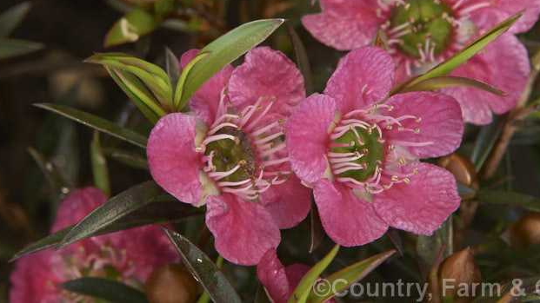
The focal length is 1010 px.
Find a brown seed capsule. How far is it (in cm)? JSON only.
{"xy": [534, 230], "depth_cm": 8.0}
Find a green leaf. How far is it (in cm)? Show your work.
Pixel: (463, 54)
Endpoints: (390, 94), (522, 14)
Size in the image = sqrt((522 - 390)**2 + (94 - 14)**2) = 154 px
True size ~ 1.0 cm
Distance from the camera = focal length * true size / size in the image = 1010 * 1.0 / 154 = 6.6 cm
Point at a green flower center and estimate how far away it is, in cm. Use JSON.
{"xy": [422, 26], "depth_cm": 8.0}
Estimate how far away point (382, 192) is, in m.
0.071
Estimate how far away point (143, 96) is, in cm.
6.8
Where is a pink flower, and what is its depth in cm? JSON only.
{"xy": [433, 3], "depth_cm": 8.1}
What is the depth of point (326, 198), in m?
0.068
